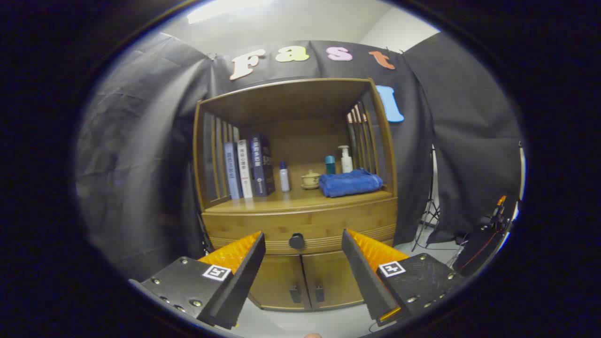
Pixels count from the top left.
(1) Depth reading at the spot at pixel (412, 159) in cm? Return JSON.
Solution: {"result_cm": 77.8}
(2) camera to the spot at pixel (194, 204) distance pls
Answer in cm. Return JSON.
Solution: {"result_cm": 67.0}
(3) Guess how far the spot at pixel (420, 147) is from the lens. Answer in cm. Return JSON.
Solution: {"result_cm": 76.8}
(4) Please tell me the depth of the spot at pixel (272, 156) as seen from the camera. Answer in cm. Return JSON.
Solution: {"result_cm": 71.4}
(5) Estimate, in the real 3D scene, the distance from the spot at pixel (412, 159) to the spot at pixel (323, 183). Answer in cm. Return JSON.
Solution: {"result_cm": 68.6}
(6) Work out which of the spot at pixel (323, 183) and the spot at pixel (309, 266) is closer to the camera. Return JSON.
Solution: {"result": "spot at pixel (309, 266)"}
